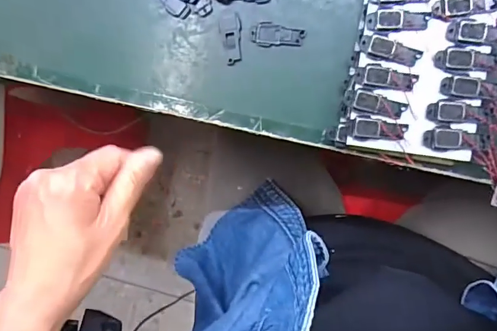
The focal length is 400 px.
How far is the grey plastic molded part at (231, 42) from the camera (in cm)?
30.8
